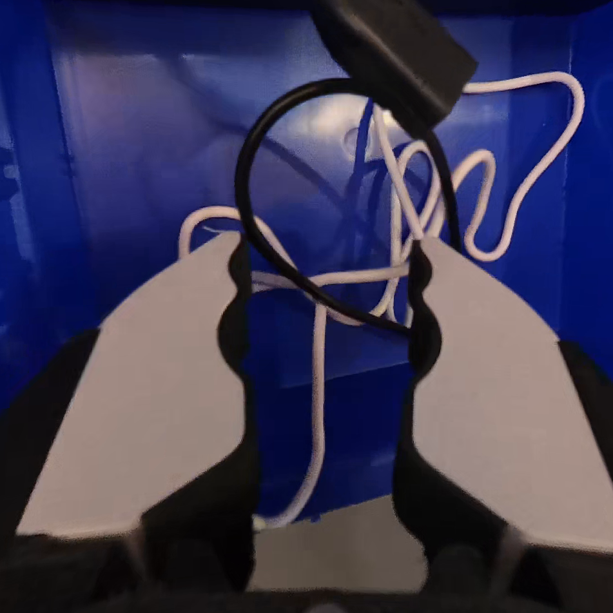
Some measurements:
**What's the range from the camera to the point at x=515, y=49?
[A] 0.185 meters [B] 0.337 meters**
[A] 0.185 meters

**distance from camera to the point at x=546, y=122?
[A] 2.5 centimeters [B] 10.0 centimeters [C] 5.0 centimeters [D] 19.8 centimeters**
[D] 19.8 centimeters

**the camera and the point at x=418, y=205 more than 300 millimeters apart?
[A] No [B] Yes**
[A] No

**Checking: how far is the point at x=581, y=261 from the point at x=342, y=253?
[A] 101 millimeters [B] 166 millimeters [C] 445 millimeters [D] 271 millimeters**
[A] 101 millimeters

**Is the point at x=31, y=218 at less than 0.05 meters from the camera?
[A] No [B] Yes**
[A] No

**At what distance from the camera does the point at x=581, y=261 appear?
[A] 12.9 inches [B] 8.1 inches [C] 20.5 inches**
[B] 8.1 inches

